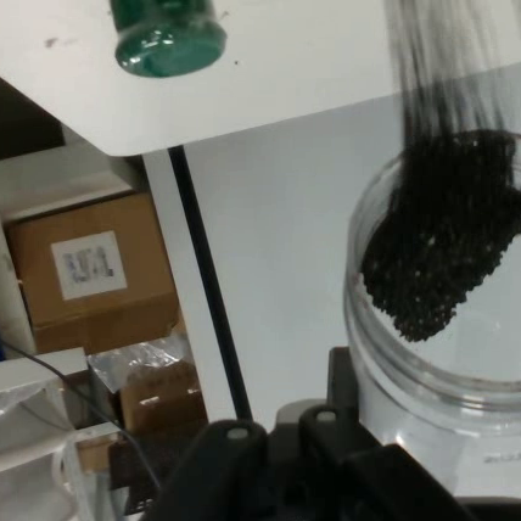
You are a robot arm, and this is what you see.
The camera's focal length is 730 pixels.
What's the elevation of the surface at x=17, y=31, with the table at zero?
0.0cm
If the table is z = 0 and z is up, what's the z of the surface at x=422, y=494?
23.6cm
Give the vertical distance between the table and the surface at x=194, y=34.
10.6cm
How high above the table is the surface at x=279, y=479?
23.4cm
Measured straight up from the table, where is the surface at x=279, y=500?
23.7cm
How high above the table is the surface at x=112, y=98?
0.0cm
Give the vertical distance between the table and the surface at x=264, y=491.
23.5cm
